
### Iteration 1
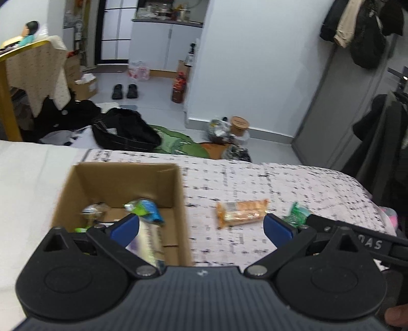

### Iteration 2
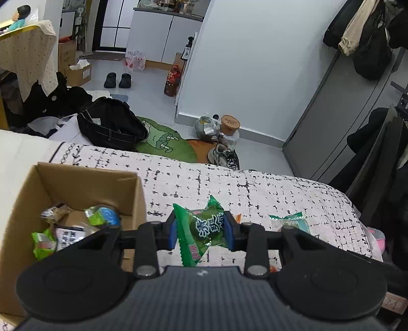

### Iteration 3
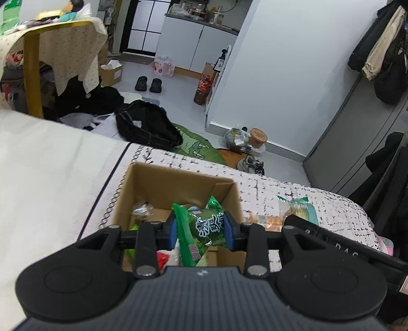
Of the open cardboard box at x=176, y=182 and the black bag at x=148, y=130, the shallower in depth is the open cardboard box.
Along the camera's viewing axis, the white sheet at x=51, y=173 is 28 centimetres out.
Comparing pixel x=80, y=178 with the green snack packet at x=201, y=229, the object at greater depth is pixel x=80, y=178.
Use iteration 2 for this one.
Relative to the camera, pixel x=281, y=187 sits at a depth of 41 centimetres.
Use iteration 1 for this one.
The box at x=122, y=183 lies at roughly 25 centimetres from the camera.
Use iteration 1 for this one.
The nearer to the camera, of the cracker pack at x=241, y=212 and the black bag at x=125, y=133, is the cracker pack.
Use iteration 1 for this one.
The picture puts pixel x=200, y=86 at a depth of 121 centimetres.
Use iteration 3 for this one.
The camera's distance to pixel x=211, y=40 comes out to 188 centimetres.
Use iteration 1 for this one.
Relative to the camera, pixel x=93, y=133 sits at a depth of 84 centimetres.
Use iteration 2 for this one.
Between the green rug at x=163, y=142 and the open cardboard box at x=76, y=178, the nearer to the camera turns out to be the open cardboard box.
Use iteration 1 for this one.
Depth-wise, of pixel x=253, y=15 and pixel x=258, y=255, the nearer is pixel x=258, y=255.
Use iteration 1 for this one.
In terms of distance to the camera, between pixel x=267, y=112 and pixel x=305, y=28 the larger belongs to pixel x=267, y=112.
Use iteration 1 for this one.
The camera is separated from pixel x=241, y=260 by 26 centimetres.
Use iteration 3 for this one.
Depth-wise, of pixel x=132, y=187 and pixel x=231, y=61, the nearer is pixel x=132, y=187.
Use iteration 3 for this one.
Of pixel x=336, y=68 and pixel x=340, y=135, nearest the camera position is pixel x=336, y=68.
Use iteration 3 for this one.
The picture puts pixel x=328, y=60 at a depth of 92 centimetres.
